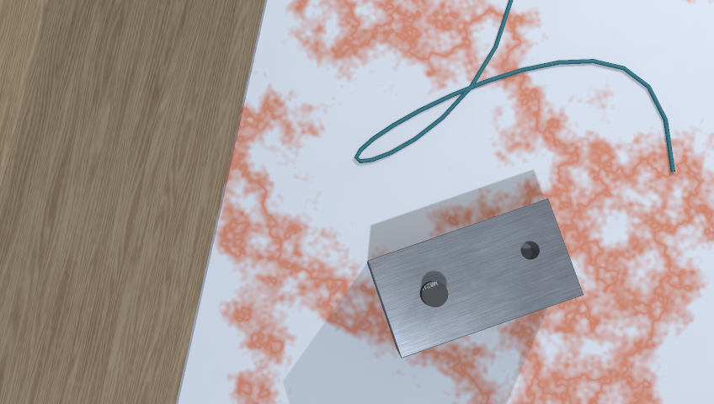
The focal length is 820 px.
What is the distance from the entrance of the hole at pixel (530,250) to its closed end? Around 0.9 inches
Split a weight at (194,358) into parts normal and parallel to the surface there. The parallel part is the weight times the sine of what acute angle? Around 0°
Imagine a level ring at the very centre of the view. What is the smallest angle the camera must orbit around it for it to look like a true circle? Around 5°
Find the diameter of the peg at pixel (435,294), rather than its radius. Around 0.6 inches
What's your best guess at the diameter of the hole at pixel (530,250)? Around 0.5 inches
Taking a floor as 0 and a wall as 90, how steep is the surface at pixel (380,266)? Around 0°
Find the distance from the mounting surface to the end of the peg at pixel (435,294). Around 0.7 inches
